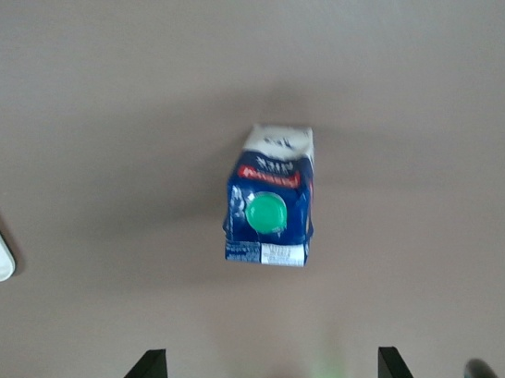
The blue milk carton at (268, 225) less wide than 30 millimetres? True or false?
False

